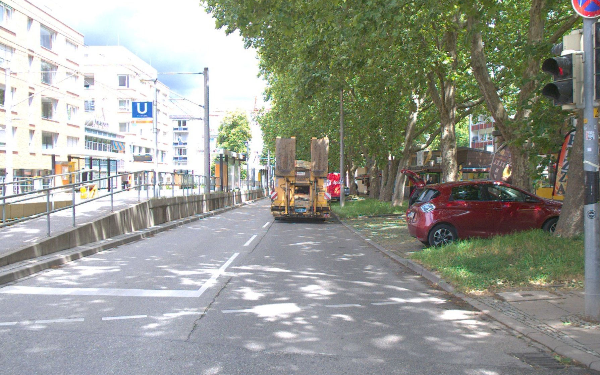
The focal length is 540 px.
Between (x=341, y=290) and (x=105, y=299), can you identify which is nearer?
(x=105, y=299)

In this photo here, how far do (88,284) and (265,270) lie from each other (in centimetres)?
315

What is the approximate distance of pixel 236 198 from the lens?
39625mm

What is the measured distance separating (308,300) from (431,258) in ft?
11.0

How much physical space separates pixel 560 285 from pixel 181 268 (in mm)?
6427

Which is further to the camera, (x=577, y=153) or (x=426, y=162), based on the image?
(x=426, y=162)

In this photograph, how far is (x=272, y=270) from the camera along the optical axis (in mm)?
10188

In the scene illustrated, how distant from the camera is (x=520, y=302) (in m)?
7.11

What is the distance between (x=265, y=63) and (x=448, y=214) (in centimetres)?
1385

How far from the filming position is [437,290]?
829 centimetres

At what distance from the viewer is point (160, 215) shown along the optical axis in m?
18.7

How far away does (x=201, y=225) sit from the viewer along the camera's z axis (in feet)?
66.3

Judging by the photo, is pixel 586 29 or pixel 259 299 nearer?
pixel 586 29

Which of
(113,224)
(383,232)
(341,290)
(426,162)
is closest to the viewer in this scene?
(341,290)

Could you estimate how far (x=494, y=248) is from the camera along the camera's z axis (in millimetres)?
9898

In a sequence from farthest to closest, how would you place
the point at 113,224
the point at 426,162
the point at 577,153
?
the point at 426,162
the point at 113,224
the point at 577,153

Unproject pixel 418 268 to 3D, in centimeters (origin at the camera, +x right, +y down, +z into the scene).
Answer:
(224, 146, 1022)

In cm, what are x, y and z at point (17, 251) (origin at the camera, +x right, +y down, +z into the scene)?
(-489, 106, 943)

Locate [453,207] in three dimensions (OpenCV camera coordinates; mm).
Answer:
(3560, 430, 12532)

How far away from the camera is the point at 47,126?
147ft

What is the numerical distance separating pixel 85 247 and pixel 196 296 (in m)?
5.45

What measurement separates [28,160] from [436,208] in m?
37.9

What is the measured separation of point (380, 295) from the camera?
7.94 metres
